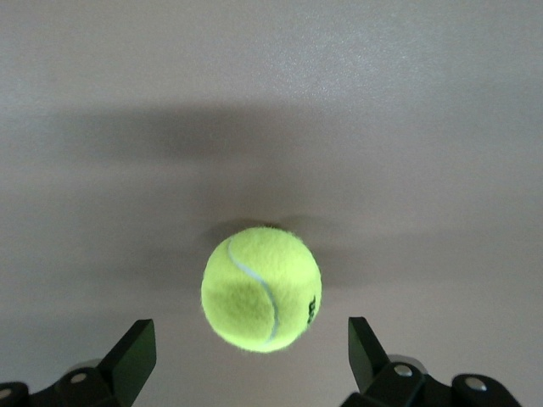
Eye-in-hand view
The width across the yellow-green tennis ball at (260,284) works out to 64 mm.
